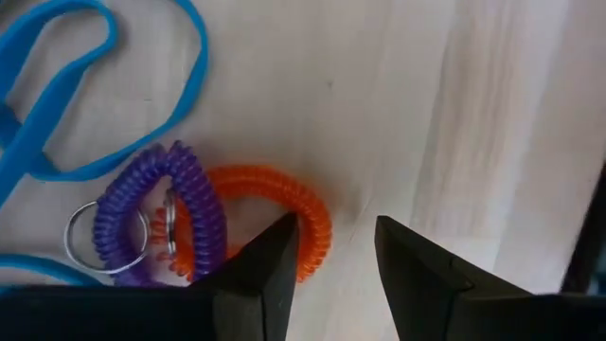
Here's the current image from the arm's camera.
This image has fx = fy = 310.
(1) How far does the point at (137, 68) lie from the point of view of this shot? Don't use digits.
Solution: three inches
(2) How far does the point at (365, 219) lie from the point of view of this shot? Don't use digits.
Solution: four inches
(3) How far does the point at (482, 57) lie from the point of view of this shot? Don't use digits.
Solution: four inches
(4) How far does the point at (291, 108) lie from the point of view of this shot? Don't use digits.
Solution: three inches
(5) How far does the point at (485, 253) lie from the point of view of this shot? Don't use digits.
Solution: five inches
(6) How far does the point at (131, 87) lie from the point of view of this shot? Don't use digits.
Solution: three inches
